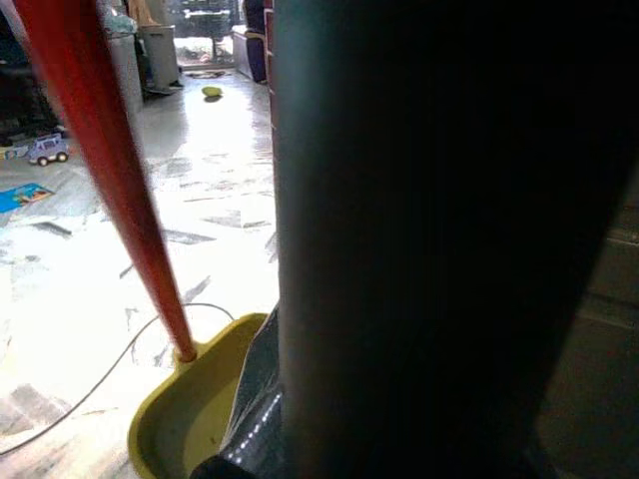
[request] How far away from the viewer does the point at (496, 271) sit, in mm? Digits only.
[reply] 65
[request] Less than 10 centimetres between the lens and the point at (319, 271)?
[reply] yes
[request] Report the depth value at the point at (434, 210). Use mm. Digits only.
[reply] 62
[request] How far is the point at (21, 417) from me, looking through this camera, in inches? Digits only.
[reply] 36.5
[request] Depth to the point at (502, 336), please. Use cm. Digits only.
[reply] 6.8
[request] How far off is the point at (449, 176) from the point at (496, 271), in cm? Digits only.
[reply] 1.8
